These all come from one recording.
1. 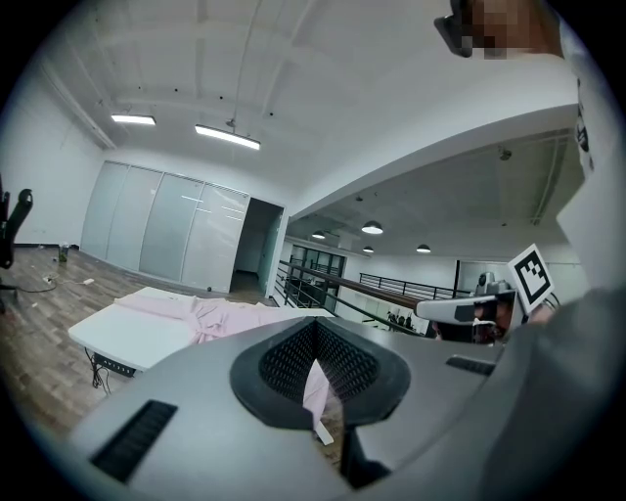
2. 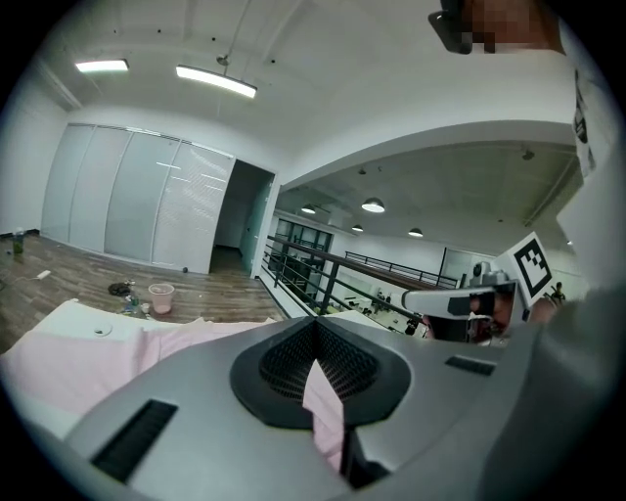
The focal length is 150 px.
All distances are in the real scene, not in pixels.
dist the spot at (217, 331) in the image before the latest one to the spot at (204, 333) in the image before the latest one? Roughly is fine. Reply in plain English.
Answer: About 6 cm apart.
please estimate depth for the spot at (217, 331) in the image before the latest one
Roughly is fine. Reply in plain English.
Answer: Close to 53 cm.
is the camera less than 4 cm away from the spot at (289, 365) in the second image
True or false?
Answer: False
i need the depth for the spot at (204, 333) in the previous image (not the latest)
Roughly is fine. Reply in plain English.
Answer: It's 48 cm away.
